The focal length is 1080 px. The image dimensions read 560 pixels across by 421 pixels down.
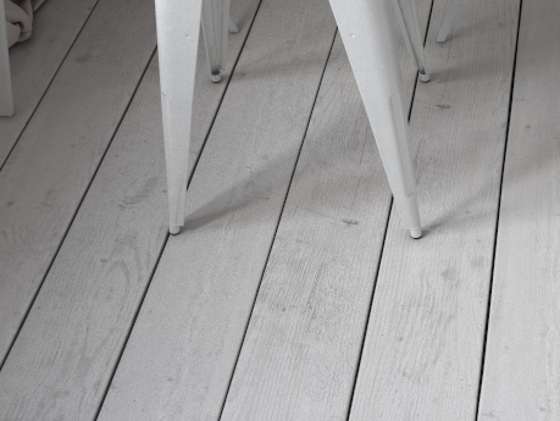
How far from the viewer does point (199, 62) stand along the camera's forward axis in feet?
6.82

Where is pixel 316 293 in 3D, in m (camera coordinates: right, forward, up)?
(0.06, 1.64, -0.13)

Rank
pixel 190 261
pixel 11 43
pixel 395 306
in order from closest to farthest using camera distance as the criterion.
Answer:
1. pixel 395 306
2. pixel 190 261
3. pixel 11 43

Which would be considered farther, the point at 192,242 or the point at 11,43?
the point at 11,43

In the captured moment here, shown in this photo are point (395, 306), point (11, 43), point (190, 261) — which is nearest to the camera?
point (395, 306)

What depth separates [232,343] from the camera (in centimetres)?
159

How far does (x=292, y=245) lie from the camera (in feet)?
5.61

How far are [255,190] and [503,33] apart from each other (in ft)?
1.97

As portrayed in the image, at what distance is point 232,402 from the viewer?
151cm

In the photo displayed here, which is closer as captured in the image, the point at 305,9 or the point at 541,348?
the point at 541,348

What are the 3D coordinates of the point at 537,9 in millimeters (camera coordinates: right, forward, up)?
(501, 2081, 392)

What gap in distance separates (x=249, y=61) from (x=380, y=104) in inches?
22.7

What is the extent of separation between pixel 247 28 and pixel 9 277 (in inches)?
28.2

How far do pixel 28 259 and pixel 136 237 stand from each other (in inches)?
6.8

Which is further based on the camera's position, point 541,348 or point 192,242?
point 192,242

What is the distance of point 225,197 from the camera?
5.93ft

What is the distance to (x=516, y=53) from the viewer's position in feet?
6.67

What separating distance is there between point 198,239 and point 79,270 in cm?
19

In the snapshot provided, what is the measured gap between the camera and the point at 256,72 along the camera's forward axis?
204cm

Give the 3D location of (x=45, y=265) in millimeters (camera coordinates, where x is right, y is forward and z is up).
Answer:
(-371, 1742, -87)

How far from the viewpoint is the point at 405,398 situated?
1.48 meters

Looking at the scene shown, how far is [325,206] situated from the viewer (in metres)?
1.76

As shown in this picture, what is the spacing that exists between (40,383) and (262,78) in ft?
2.41
